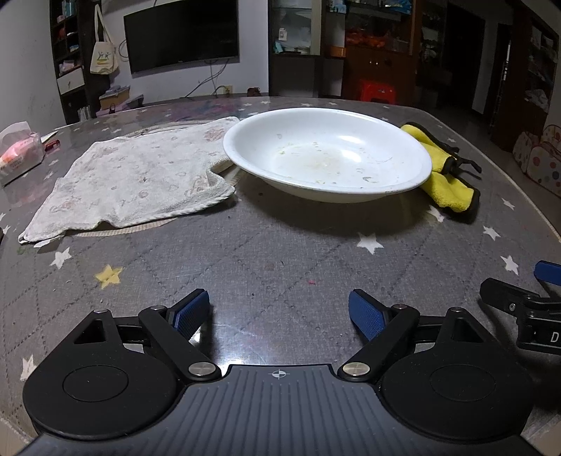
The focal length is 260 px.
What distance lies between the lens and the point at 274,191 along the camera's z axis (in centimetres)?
25.7

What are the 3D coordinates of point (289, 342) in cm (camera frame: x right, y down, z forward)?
(0.6, 6.4, 14.2)

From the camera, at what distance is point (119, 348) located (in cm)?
6.0

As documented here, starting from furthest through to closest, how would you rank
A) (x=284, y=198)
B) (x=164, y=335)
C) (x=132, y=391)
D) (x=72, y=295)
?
(x=284, y=198) → (x=72, y=295) → (x=164, y=335) → (x=132, y=391)

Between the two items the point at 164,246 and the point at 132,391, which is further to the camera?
the point at 164,246

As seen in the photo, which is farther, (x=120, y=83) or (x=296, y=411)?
(x=120, y=83)

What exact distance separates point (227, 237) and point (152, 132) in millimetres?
335

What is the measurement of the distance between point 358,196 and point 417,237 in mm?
70

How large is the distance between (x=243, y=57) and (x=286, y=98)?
1841mm

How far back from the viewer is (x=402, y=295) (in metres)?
0.164

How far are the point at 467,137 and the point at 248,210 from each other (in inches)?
135.56

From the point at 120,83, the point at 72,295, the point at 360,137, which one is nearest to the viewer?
the point at 72,295

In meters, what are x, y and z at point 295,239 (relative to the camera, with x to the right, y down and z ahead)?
(0.013, 0.007, 0.206)

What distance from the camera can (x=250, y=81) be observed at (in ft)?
6.781

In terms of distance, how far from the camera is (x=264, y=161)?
0.956 ft

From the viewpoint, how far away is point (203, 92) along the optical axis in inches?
83.27

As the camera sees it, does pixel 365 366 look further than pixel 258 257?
No

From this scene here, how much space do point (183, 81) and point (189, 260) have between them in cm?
245.4

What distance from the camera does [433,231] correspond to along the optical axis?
0.703ft

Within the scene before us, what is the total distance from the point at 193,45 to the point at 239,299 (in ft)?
7.948

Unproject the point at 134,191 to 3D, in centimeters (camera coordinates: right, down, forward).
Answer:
(-16.6, -4.5, 26.7)

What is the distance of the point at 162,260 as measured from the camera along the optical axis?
187 mm

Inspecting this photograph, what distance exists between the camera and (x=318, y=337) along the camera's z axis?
0.471 ft
